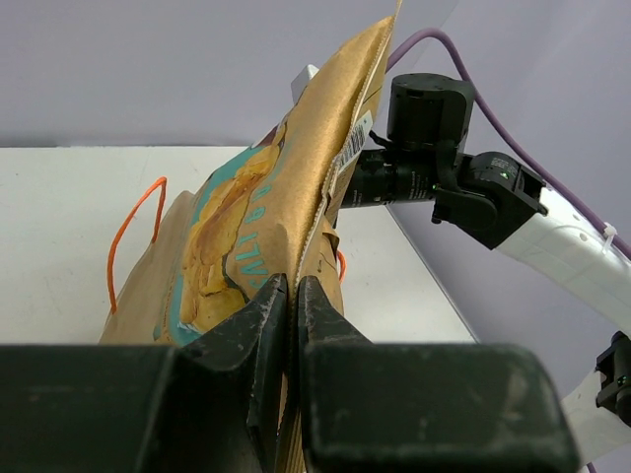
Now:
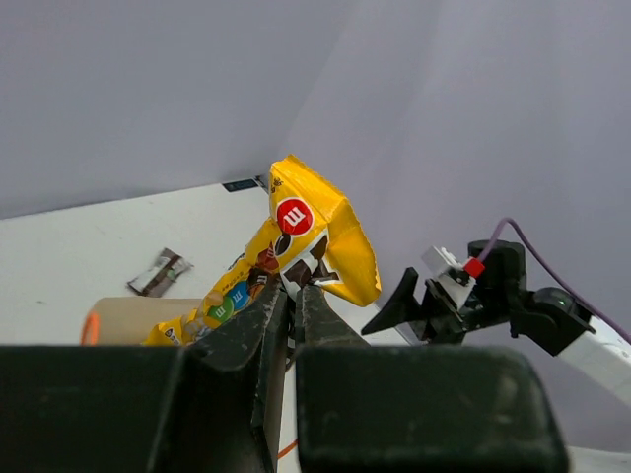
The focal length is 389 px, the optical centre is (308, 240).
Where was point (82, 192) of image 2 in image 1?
[185, 132]
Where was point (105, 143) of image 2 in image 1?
[209, 89]
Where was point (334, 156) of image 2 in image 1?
hidden
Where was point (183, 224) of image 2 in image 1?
hidden
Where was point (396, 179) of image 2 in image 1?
hidden
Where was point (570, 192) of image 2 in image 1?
out of view
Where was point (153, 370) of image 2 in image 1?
on the gripper
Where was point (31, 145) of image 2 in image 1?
[148, 81]
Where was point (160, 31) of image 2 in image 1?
out of view
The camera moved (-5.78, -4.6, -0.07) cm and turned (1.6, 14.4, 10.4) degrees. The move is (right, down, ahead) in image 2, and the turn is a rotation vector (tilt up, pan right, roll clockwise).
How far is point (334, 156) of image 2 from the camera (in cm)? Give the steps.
In image 1: hidden, so can't triangulate
Depth by eye ≈ 94.8 cm
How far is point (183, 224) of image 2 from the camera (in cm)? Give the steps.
In image 1: hidden, so can't triangulate
Depth by eye ≈ 81.4 cm
